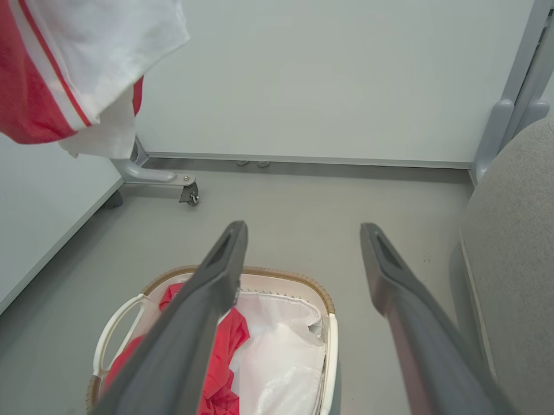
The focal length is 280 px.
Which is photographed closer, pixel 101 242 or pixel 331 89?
pixel 331 89

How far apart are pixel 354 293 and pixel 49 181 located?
0.722m

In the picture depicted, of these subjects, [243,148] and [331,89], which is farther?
[243,148]

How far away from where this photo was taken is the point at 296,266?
640 mm

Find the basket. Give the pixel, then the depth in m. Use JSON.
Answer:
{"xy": [330, 339], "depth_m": 0.335}

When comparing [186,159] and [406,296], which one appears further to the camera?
[186,159]

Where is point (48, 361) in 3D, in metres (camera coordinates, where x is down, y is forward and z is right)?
(0.313, 0.561, -0.468)

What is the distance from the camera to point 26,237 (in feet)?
2.016

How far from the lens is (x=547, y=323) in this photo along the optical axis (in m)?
0.234

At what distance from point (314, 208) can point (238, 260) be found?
2.240 feet

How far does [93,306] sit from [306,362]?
0.521m

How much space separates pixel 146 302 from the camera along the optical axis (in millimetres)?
444

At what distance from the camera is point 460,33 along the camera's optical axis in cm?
53.1

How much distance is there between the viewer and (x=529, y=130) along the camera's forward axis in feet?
1.182

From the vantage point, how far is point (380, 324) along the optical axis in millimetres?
505

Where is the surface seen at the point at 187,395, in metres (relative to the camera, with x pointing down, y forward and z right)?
(0.041, 0.059, -0.020)

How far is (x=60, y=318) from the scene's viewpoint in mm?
637

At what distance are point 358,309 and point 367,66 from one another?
1.677 feet
